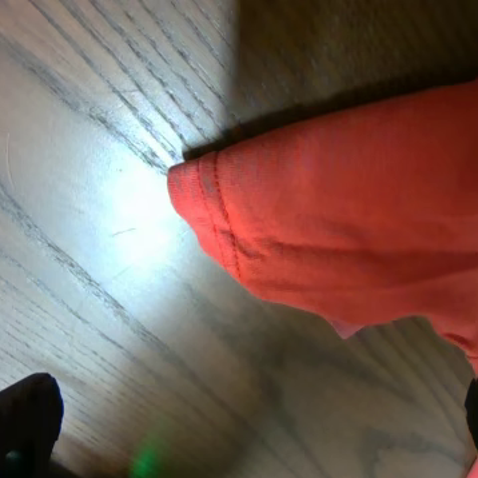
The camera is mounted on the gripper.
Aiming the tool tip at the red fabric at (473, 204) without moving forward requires 7.8 cm right and 1.4 cm up.
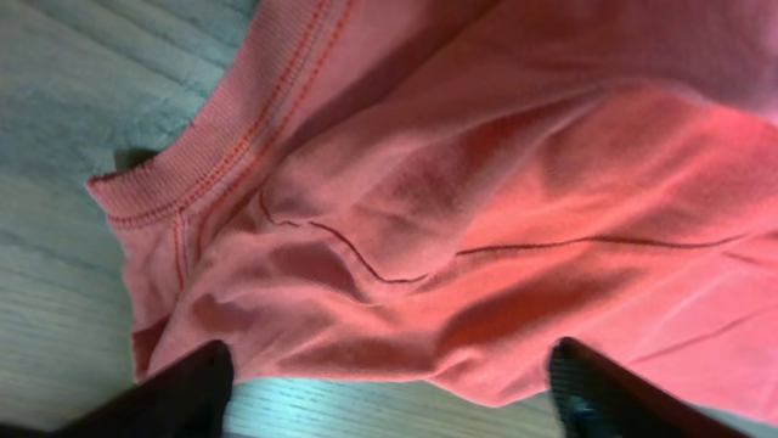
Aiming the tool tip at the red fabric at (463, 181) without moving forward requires 2.2 cm right and 3.0 cm up.
